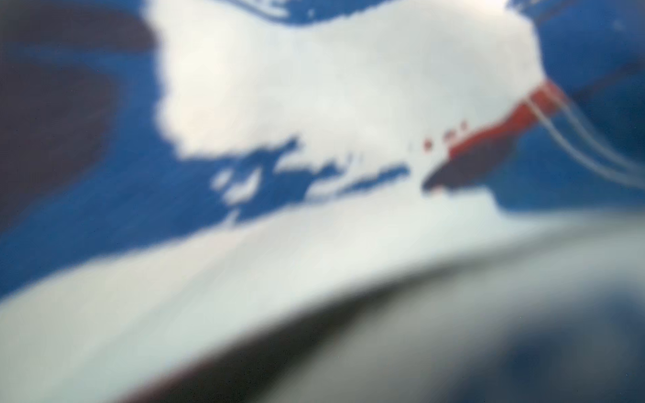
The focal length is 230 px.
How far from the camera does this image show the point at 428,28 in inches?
4.60

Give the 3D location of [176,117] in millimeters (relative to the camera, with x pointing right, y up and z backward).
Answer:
(-53, 28, -83)

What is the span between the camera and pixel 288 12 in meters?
0.103

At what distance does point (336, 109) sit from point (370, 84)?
2.0 cm

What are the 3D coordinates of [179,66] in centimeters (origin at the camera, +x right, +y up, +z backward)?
(-5.3, 4.7, -8.5)

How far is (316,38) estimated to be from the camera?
10.4 centimetres

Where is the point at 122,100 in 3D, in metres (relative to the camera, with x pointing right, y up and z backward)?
(-0.070, 0.033, -0.079)

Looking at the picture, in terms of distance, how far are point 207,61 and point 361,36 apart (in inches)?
2.69

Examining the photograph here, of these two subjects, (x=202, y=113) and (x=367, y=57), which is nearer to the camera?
(x=202, y=113)

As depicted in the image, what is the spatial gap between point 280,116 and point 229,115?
0.77 inches

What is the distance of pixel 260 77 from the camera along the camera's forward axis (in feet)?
0.307

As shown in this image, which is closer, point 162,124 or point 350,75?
point 162,124

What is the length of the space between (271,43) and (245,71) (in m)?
0.017

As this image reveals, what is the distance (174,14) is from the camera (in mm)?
89

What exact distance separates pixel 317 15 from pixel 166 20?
61 millimetres

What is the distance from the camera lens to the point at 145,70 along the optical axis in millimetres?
82

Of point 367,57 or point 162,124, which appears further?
point 367,57

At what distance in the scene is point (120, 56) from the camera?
81 millimetres

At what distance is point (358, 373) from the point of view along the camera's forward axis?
0.094 meters

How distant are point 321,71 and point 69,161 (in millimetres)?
96

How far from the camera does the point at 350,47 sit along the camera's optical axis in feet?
0.350
